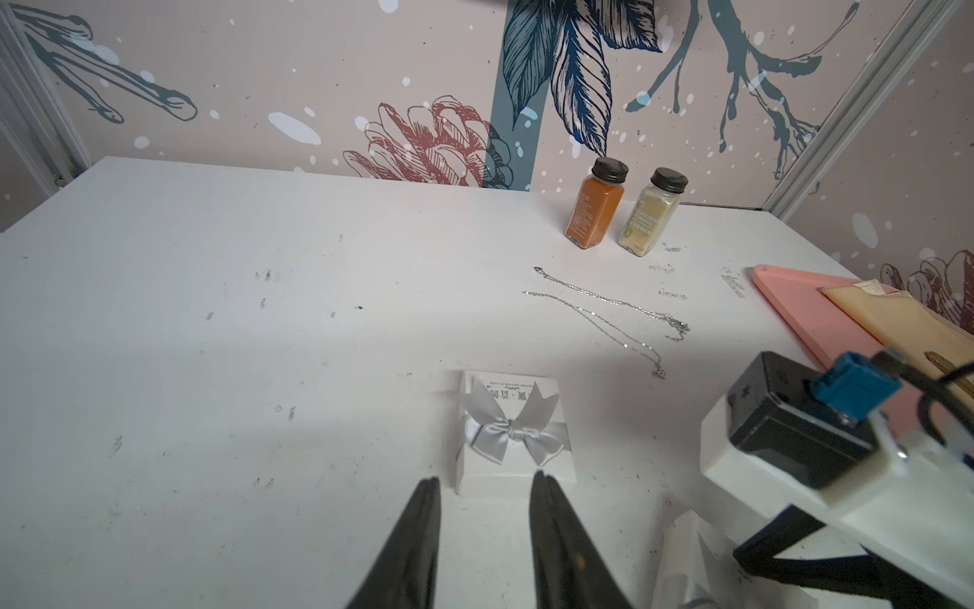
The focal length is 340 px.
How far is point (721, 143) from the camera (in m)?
0.64
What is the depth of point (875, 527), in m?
0.12
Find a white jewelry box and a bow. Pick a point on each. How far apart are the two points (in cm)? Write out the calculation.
White jewelry box: at (485, 478), depth ≈ 21.0 cm
Bow: at (532, 430), depth ≈ 22.5 cm
Offset across the image ≈ 3.9 cm
Depth offset = 22.5 − 21.0 = 1.5 cm
Straight-line distance = √(offset across the image² + depth offset²) = √(3.9² + 1.5²) = 4.2 cm
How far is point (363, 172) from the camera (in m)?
0.53
